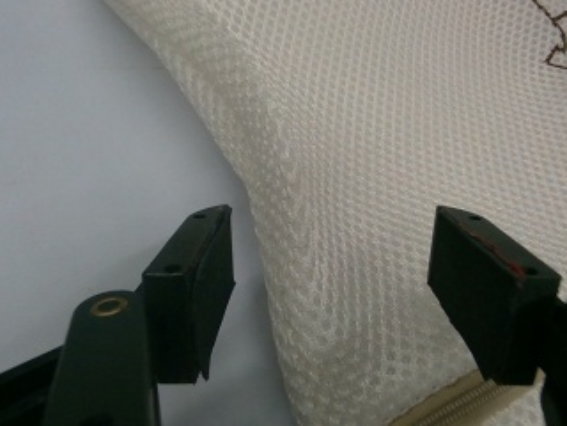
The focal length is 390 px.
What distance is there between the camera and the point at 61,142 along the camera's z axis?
14.0 centimetres

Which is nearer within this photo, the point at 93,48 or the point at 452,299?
the point at 452,299

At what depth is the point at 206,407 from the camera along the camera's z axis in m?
0.110

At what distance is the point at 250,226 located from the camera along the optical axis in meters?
0.123

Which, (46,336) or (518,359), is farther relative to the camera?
(46,336)

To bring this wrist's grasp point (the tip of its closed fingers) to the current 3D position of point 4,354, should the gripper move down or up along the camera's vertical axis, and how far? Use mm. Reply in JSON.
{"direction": "down", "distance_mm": 31}

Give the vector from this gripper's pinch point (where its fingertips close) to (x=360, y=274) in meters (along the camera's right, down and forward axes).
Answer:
(0.010, 0.011, 0.005)

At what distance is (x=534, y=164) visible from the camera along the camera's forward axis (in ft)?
0.542

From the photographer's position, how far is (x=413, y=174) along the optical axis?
0.156 m

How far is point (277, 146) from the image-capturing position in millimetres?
119

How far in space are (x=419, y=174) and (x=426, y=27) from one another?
85 mm

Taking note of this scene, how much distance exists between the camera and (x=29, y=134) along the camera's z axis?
14.0cm

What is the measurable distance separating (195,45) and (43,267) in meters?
0.087

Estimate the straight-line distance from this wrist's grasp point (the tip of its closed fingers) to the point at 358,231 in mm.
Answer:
22

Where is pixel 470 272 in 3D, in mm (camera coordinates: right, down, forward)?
(41, 13, 82)

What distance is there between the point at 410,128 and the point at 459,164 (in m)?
0.026

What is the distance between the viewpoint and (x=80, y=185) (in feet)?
0.437

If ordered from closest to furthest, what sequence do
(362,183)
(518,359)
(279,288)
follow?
(518,359) < (279,288) < (362,183)

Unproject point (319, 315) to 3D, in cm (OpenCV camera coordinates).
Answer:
(1.0, 2.7, 10.3)

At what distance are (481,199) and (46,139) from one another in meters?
0.167

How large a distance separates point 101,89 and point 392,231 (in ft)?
0.405

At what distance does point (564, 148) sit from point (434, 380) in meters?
0.136

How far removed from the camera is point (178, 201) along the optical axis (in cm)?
13.5

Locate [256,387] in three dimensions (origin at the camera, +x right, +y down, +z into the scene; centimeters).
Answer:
(-0.8, 5.2, 11.4)

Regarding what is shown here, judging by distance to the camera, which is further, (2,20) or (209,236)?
(2,20)

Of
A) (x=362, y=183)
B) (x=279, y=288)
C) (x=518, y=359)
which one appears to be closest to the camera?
(x=518, y=359)

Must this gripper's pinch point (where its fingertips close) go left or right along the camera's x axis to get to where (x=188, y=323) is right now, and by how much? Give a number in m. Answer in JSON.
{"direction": "left", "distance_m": 0.030}
